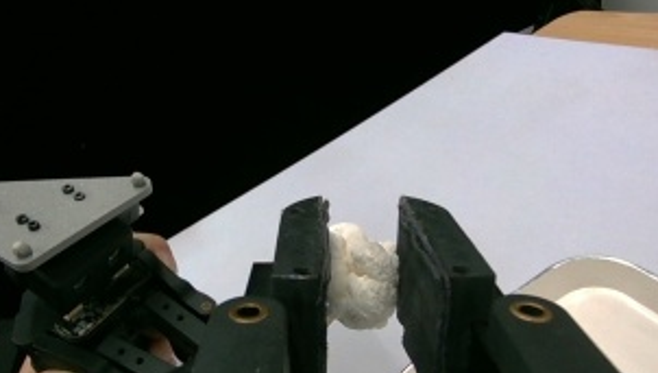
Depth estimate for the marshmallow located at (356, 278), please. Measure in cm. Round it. 9 centimetres.
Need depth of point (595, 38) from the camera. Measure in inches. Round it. 21 inches.
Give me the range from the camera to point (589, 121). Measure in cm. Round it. 38 centimetres.
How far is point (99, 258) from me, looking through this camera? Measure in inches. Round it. 8 inches.
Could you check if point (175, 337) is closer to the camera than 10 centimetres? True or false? False.
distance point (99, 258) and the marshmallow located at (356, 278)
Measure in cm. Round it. 15 centimetres.
